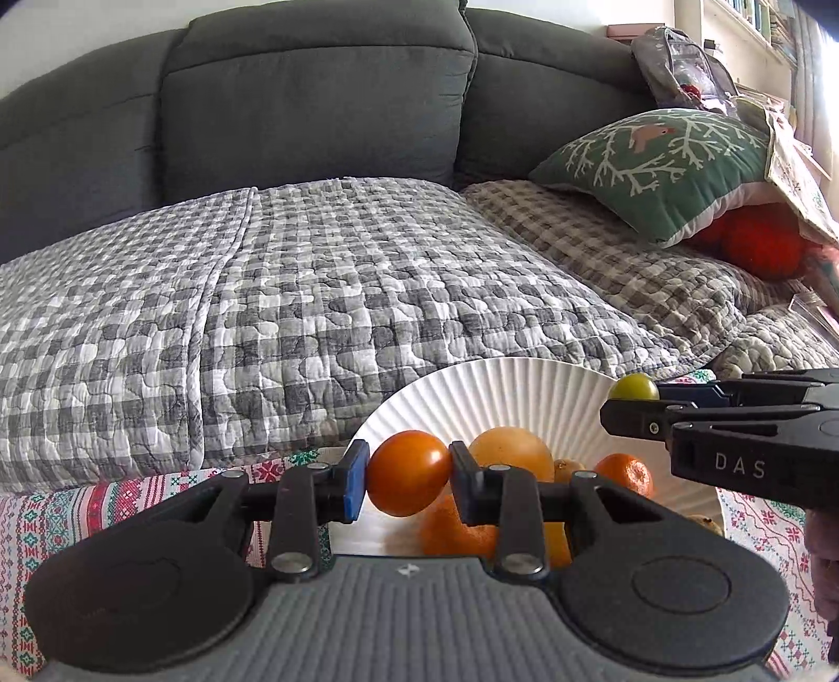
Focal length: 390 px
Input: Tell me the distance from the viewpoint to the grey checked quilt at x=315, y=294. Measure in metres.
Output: 0.279 metres
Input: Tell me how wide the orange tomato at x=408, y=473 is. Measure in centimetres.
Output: 2.8 centimetres
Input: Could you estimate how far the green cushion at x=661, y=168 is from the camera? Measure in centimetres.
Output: 34.3 centimetres
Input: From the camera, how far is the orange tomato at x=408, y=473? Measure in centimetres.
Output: 12.9 centimetres
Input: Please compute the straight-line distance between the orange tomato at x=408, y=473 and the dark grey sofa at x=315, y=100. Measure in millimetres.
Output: 639 millimetres
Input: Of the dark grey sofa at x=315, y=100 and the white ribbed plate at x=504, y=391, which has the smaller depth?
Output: The white ribbed plate
